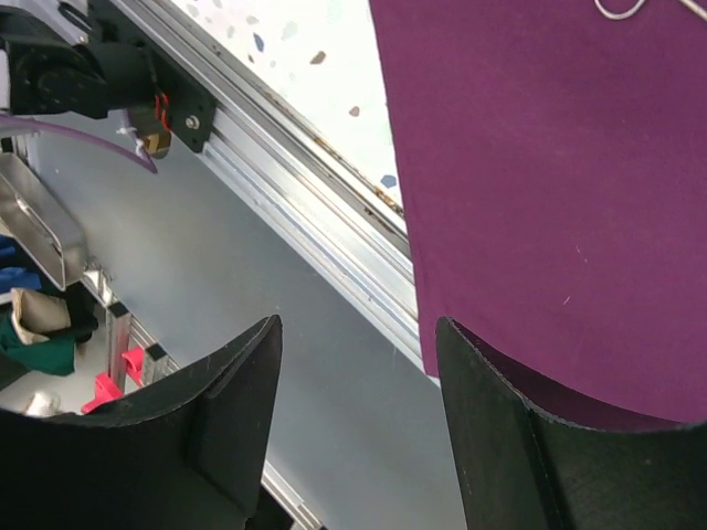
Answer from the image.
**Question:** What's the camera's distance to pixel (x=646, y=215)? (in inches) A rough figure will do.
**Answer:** 10 in

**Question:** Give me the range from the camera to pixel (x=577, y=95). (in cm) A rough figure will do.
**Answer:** 25 cm

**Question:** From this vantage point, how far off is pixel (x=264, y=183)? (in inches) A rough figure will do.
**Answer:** 17 in

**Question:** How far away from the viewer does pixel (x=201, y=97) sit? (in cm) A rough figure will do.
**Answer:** 42 cm

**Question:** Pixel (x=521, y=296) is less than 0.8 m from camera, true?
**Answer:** yes

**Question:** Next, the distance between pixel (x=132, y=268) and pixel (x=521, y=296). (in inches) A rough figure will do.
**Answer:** 24 in

